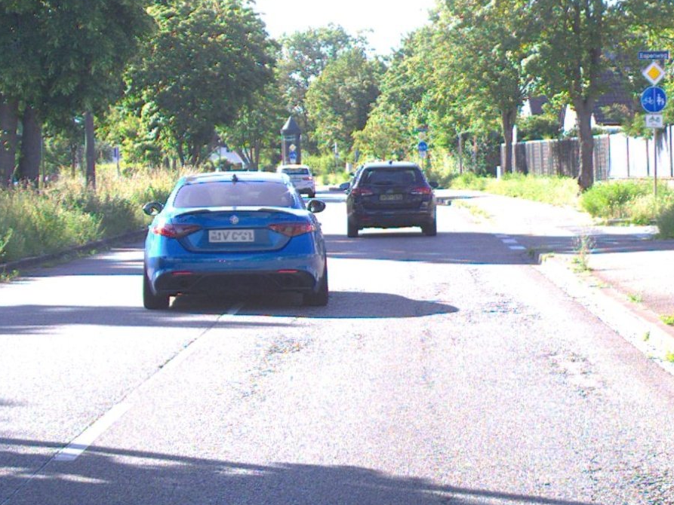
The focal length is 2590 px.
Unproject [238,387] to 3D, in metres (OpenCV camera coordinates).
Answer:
(-0.65, 0.90, 17.33)

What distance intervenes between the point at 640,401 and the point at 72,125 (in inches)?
1393

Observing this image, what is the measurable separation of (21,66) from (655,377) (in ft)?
104

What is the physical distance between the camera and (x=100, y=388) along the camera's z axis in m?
17.4

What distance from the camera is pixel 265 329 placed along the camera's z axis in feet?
76.0

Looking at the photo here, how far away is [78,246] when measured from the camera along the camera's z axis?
135ft

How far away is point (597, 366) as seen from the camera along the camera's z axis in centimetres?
1918

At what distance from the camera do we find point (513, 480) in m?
12.3

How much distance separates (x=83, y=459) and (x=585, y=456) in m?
2.56

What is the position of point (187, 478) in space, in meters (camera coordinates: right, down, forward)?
(-0.72, 1.08, 12.48)

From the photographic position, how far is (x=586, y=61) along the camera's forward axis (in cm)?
6817

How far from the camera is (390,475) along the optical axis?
1252 cm

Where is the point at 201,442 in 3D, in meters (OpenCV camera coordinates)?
(-0.73, 1.01, 13.96)

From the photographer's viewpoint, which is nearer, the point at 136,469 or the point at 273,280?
the point at 136,469

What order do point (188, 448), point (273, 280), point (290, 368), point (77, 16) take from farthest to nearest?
point (77, 16) > point (273, 280) > point (290, 368) > point (188, 448)

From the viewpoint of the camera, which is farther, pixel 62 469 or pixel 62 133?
pixel 62 133

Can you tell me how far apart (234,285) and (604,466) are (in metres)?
12.7

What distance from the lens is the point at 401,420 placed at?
15050 mm

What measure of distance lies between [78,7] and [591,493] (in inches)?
1507

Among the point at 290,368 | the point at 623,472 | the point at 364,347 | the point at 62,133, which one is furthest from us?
the point at 62,133

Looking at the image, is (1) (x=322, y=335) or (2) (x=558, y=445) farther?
(1) (x=322, y=335)

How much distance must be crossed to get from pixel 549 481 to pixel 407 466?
90 centimetres

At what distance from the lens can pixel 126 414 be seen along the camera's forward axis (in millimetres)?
15531
